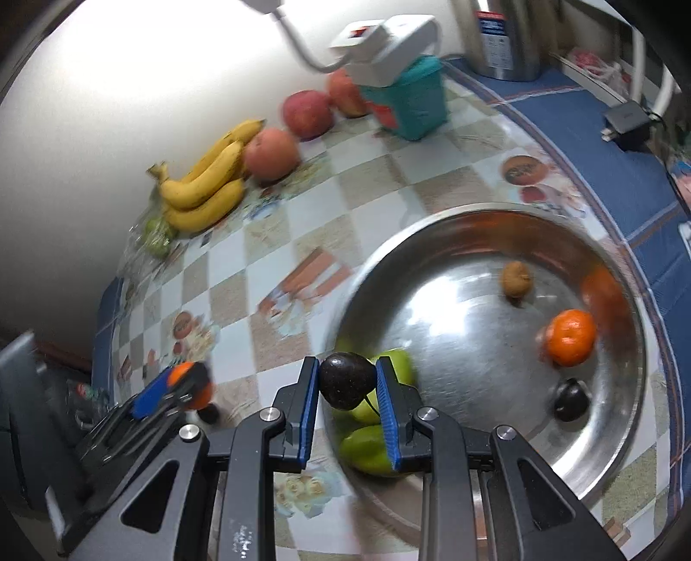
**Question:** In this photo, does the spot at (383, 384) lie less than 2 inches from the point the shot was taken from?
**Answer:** No.

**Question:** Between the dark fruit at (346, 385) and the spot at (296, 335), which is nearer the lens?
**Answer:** The dark fruit at (346, 385) is closer.

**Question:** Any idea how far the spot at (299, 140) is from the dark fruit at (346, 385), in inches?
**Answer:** Around 14.2 inches.

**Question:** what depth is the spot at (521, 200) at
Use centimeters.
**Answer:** That's 18.0 centimeters.

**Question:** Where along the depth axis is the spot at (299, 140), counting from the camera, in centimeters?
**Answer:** Around 33.9 centimeters.

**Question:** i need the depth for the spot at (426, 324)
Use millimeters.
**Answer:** The camera is 187 millimeters from the spot at (426, 324).

